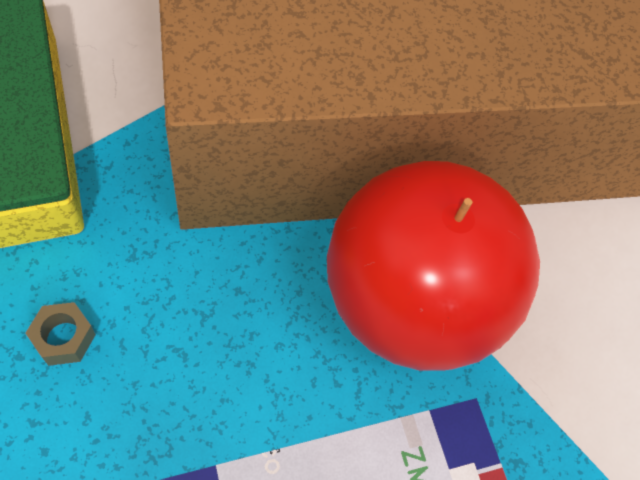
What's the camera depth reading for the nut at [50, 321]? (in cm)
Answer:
24.8
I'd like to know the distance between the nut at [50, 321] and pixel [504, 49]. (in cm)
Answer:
19.1
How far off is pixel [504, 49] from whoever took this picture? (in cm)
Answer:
24.7
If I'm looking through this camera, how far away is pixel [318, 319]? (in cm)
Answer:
26.7
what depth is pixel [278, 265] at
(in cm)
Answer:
27.5
